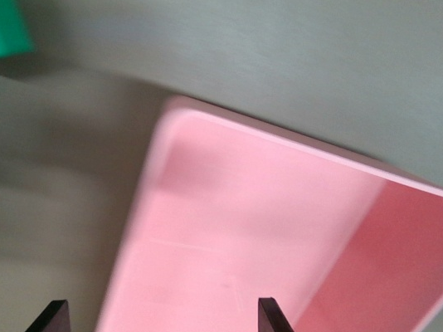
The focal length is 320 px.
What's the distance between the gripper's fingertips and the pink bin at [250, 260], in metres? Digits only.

0.183

